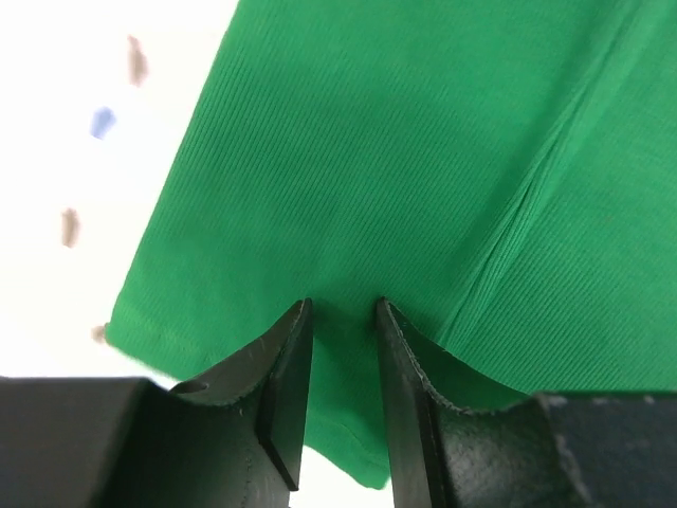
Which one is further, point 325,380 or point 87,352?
point 87,352

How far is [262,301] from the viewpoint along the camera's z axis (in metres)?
0.15

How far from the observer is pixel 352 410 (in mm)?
156

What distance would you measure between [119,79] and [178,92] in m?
0.02

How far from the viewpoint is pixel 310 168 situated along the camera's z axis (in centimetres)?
13.7

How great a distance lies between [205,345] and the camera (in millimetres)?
158

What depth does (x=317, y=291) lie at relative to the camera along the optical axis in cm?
14.7

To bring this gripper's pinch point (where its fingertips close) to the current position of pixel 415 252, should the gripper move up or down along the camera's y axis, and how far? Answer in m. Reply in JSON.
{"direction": "up", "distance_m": 0.021}

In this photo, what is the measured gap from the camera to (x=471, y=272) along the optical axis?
0.14 m

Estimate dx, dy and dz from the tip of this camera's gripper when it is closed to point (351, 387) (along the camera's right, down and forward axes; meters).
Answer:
(0.003, 0.029, 0.005)

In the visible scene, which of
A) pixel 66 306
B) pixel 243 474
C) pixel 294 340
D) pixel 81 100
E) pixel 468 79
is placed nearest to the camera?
pixel 243 474

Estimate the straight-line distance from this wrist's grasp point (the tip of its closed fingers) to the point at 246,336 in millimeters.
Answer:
38

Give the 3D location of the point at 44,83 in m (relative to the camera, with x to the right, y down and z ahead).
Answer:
(-0.109, -0.064, 0.149)

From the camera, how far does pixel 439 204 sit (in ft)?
0.44

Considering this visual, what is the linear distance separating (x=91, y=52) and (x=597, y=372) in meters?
0.21

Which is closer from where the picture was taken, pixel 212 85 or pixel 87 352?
pixel 212 85

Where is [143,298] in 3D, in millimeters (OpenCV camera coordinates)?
(-78, 15, 158)

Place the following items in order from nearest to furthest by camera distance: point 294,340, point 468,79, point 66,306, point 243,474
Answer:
point 243,474 < point 294,340 < point 468,79 < point 66,306

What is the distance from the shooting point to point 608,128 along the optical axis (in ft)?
0.41

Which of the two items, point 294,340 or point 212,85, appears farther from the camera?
point 212,85

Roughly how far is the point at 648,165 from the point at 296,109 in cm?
10.9

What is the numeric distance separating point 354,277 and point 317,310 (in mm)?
18

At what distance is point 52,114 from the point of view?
152 mm

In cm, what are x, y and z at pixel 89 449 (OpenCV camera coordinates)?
(-1.9, 1.4, 3.0)

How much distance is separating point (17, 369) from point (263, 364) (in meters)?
0.18

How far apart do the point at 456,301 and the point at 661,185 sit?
7.1 centimetres

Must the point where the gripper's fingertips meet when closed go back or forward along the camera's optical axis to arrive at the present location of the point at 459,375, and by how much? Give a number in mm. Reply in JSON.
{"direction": "back", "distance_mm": 69}
